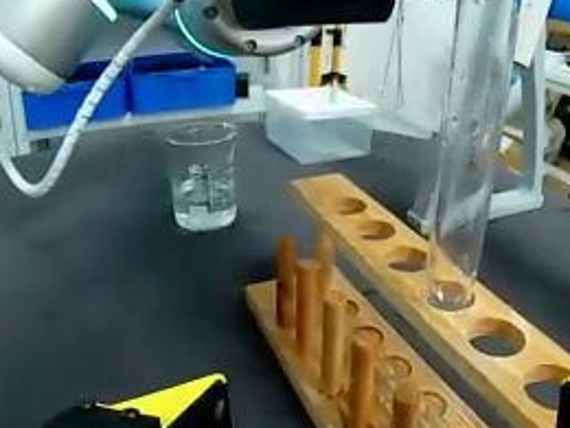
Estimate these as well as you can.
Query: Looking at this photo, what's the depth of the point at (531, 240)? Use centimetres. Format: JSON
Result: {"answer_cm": 38.3}
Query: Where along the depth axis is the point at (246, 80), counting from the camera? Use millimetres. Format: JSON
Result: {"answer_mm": 1884}
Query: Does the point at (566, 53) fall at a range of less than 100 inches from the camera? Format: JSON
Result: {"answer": true}
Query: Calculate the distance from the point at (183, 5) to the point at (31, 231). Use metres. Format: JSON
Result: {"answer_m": 0.279}
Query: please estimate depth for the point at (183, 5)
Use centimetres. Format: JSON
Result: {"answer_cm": 26.6}
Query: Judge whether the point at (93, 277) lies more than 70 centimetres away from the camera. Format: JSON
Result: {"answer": false}
